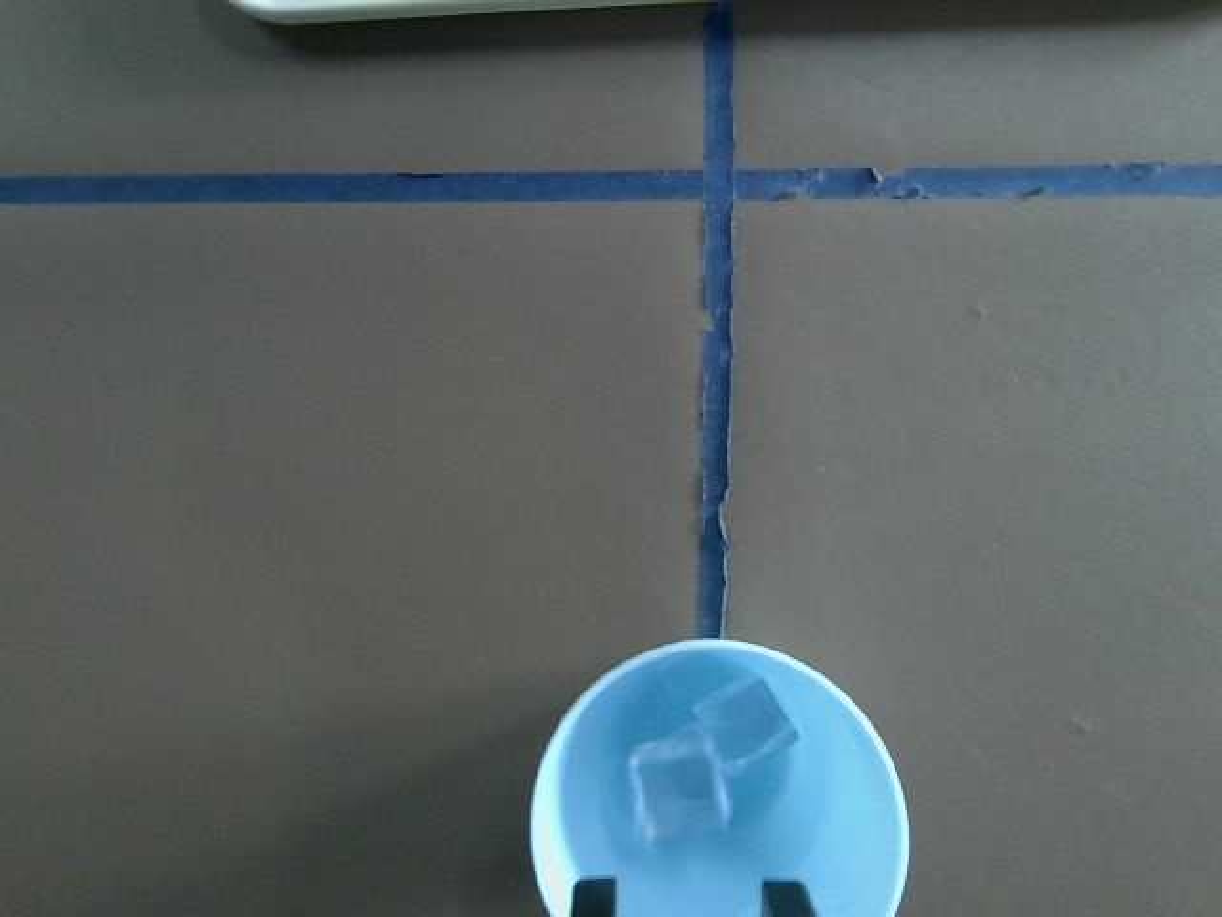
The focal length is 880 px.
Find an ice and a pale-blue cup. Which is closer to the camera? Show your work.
Ice: pixel (739, 717), depth ~ 25.3 cm
Pale-blue cup: pixel (821, 816), depth ~ 22.7 cm
Compare the depths: 22.7 < 25.3
Closer: pale-blue cup
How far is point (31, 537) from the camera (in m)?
0.286
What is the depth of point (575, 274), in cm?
28.1
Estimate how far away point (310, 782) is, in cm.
27.1
